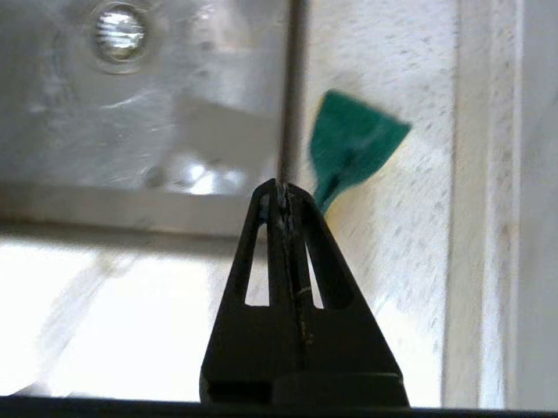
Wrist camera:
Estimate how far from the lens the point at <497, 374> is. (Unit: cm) 20.7
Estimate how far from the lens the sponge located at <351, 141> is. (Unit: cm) 25.2
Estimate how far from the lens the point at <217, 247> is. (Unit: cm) 25.8
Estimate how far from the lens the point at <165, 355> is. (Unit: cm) 24.4
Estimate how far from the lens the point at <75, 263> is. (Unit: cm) 25.1
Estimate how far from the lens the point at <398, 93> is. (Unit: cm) 27.7
